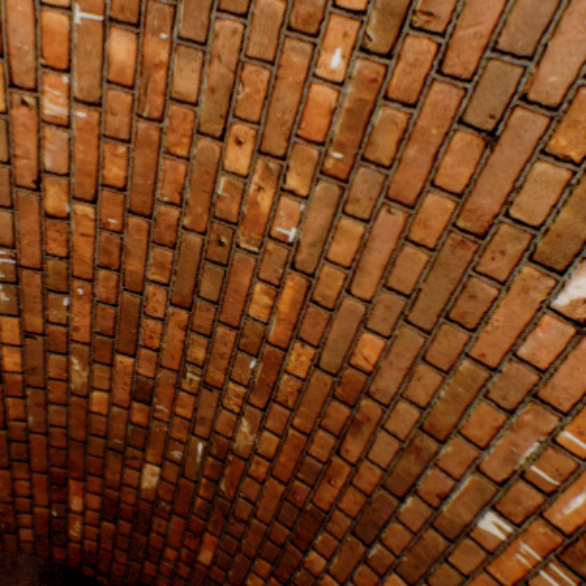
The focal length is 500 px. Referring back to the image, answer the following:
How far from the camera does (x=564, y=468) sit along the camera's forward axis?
1.38 metres

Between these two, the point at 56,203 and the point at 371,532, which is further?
the point at 371,532

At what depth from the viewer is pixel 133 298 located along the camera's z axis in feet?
5.78

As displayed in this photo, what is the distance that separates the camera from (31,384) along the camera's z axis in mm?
2017

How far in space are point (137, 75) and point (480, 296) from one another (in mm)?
1093

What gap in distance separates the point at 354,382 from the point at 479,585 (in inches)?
29.3

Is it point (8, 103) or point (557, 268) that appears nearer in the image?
point (557, 268)

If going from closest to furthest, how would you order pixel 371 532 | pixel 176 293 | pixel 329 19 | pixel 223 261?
1. pixel 329 19
2. pixel 223 261
3. pixel 176 293
4. pixel 371 532

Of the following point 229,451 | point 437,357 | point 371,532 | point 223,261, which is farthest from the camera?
point 229,451

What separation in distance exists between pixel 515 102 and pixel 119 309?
4.52ft

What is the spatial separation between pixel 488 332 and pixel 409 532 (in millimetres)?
826

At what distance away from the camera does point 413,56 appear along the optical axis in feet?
3.92

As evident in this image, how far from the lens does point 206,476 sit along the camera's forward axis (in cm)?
220

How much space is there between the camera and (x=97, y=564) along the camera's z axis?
9.43ft

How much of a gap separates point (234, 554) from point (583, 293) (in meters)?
1.98

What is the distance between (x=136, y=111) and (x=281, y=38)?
1.50ft

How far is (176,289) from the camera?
1.71 meters

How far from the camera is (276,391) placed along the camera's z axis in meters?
1.82

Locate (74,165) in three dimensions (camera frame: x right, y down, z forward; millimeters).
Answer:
(-690, -397, 1490)

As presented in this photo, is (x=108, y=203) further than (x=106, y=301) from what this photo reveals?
No

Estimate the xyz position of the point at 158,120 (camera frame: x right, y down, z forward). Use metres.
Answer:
(-0.40, -0.50, 1.40)

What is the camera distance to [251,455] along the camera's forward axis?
2.03 metres

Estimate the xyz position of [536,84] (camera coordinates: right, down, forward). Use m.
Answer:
(0.50, -0.44, 1.13)
